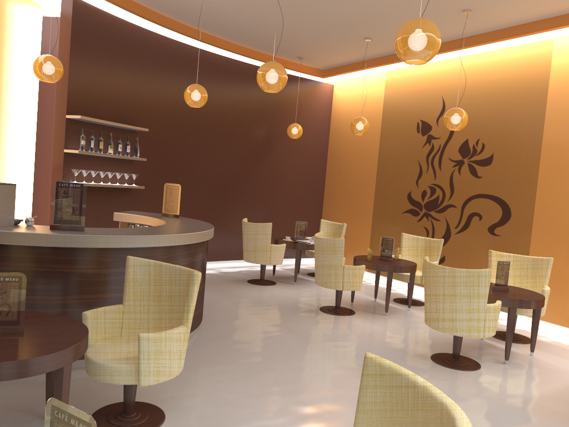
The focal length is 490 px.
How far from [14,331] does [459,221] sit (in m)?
6.58

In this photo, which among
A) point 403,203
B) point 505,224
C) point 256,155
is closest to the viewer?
point 505,224

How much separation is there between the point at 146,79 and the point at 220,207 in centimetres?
262

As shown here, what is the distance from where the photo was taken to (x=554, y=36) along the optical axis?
6533 millimetres

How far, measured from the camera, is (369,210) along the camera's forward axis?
9409 millimetres

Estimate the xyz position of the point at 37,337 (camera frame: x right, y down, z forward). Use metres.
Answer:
(-1.34, 0.68, 2.68)

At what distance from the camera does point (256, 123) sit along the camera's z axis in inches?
370

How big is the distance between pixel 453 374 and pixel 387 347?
2.65ft

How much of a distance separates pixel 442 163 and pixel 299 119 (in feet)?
10.4

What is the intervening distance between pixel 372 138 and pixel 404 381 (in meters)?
8.04

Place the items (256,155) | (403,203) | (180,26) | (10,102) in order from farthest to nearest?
(256,155) > (403,203) > (180,26) > (10,102)

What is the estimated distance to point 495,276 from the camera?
5325 mm

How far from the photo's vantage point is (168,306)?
3.48 meters

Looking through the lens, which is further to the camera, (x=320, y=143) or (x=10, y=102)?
(x=320, y=143)

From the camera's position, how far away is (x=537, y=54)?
6.80 metres

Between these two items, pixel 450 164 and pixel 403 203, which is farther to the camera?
pixel 403 203

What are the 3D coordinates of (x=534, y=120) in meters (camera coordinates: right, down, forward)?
(3.44, -1.28, 6.80)

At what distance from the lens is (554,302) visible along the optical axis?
6474 mm

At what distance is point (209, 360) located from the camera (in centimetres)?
440

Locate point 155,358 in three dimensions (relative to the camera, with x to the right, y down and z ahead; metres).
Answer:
(-0.77, 0.87, 2.95)

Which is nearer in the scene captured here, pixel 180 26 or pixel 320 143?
pixel 180 26

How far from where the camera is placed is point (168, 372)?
3038 millimetres

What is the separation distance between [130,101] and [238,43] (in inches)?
91.0
